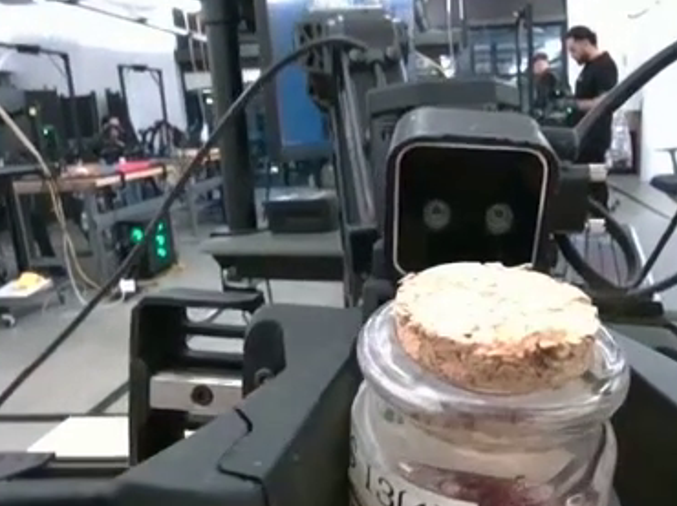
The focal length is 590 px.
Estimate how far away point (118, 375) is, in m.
2.493
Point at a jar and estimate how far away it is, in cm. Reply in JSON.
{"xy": [483, 468], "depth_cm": 7.5}
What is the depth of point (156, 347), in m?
0.172
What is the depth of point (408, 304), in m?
0.085
